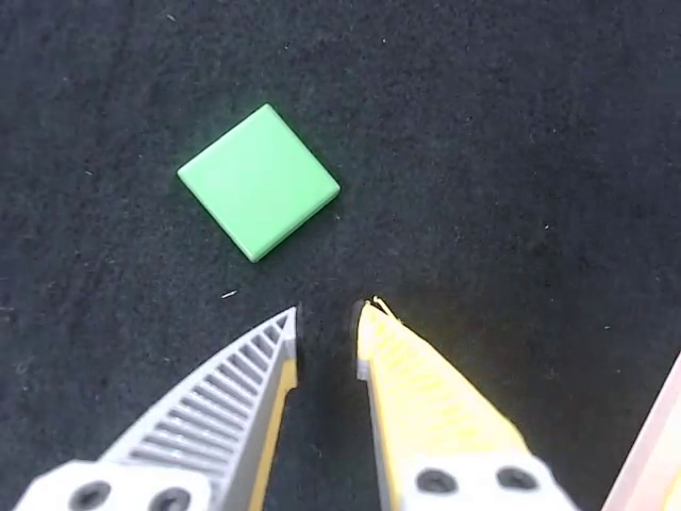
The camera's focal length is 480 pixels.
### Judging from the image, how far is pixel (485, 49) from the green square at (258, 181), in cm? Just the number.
8.8

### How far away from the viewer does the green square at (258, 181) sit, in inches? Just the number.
5.5

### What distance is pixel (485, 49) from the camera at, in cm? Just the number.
16.0

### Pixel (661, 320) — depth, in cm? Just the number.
15.4

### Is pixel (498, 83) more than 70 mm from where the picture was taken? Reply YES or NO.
YES

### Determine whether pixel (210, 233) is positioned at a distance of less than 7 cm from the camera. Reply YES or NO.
NO

